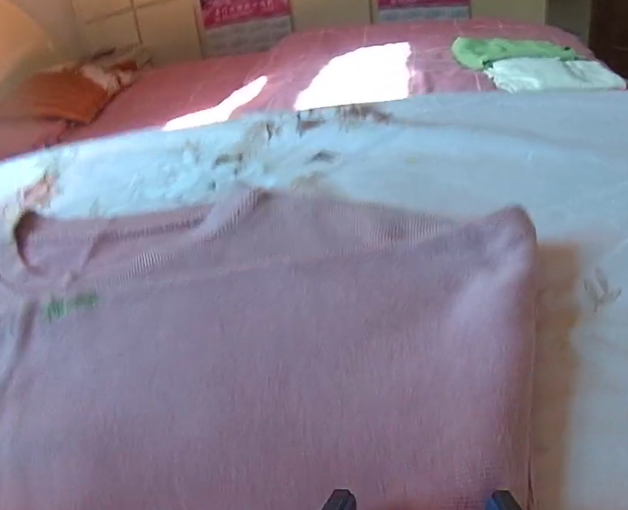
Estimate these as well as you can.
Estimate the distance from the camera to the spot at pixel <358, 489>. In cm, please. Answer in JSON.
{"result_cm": 17.2}
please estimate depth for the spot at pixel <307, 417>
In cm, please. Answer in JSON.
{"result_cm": 20.2}
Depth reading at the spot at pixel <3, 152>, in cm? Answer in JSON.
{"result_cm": 154.6}
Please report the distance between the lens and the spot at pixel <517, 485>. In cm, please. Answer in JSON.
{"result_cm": 15.9}
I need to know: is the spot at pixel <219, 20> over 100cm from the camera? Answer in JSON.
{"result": true}
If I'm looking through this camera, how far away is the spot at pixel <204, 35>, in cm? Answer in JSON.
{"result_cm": 245.8}
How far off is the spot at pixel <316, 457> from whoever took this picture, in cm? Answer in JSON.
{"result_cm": 18.7}
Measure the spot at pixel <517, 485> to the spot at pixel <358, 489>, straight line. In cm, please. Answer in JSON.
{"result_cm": 5.1}
